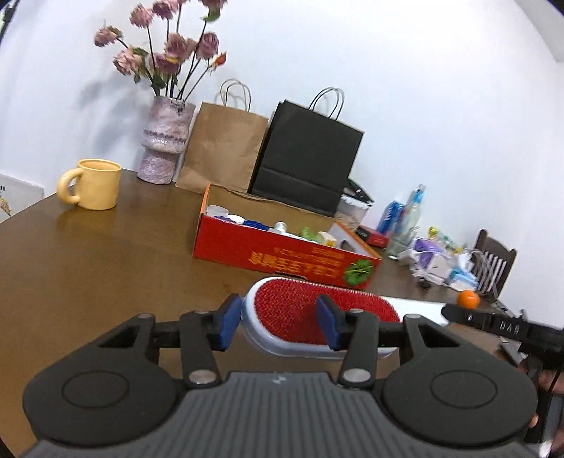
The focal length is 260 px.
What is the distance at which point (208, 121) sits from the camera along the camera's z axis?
2.247 feet

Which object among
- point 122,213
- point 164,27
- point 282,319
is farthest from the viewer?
point 164,27

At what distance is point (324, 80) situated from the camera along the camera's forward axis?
28.43 inches

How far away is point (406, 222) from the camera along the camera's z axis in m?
0.894

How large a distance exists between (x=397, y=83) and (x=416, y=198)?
427mm

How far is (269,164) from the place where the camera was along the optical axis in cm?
69.5

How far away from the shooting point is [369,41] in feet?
2.230

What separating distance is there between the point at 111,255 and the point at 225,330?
28.8cm

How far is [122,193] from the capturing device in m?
0.513

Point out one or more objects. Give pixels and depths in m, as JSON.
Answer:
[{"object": "brown wooden table", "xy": [88, 268], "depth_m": 0.259}]

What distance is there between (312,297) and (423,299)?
522 mm

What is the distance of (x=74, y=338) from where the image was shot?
0.168m

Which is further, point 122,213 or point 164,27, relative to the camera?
point 164,27

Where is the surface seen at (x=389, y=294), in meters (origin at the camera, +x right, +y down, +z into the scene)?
(0.228, 0.124, 0.509)

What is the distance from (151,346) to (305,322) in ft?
0.292

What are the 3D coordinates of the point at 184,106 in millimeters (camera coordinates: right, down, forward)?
(-252, -335, 595)

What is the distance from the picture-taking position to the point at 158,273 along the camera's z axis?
312 mm

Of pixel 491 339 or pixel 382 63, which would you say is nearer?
pixel 491 339
